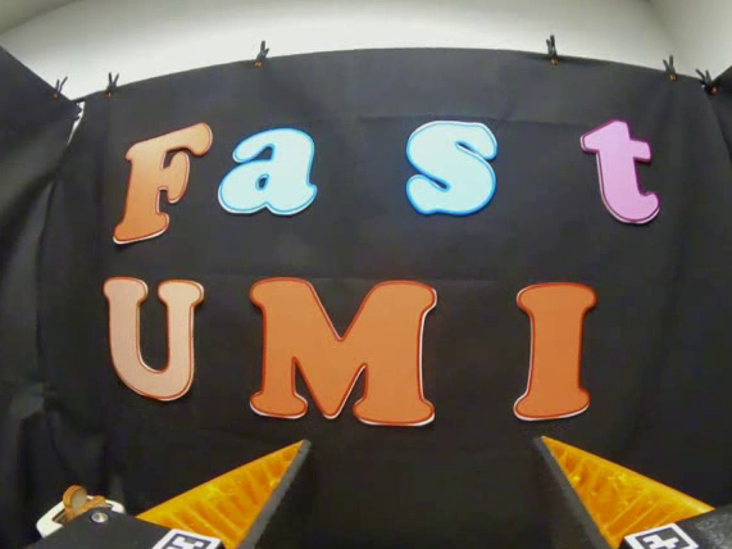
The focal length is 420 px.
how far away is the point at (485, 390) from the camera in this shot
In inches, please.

About 28.3 in

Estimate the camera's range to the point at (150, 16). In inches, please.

About 54.9 in

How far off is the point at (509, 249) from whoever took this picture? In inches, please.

About 30.0 in

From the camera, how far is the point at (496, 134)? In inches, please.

About 32.4 in

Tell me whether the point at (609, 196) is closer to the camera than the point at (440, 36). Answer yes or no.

Yes

